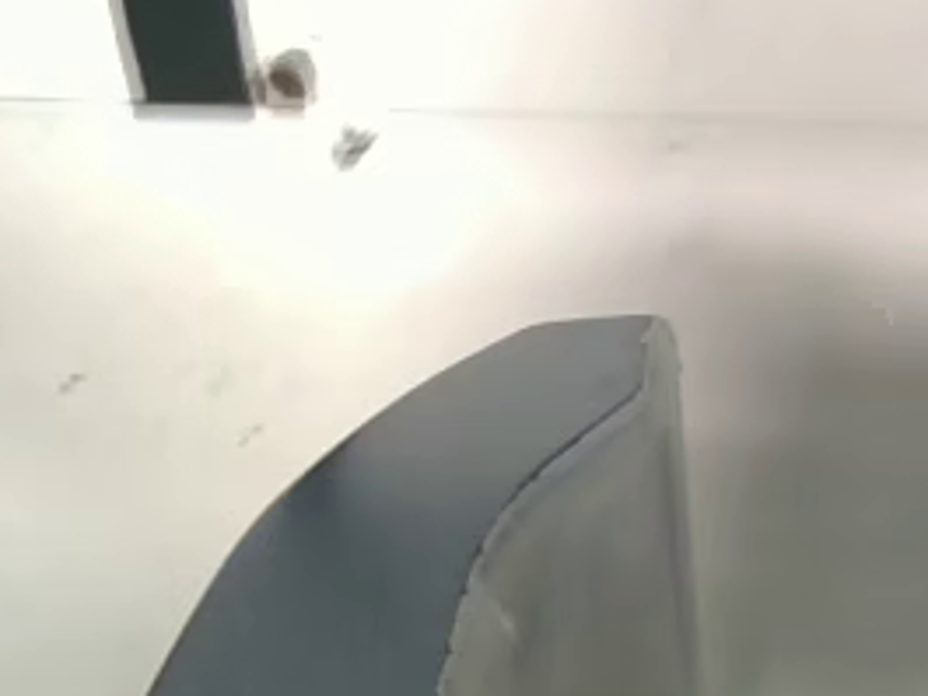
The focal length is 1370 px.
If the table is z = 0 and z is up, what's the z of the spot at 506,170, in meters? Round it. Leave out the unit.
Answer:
0.00
